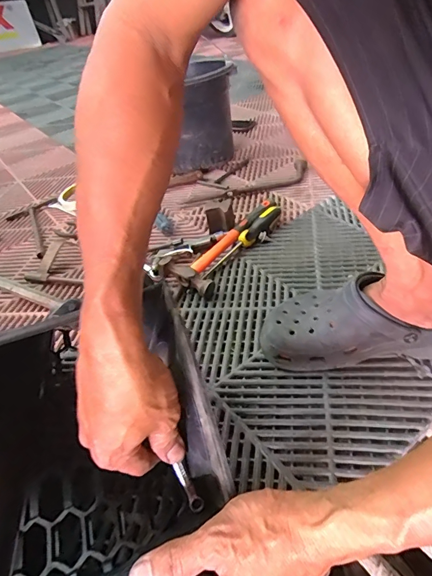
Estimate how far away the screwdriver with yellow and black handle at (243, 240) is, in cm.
72.0
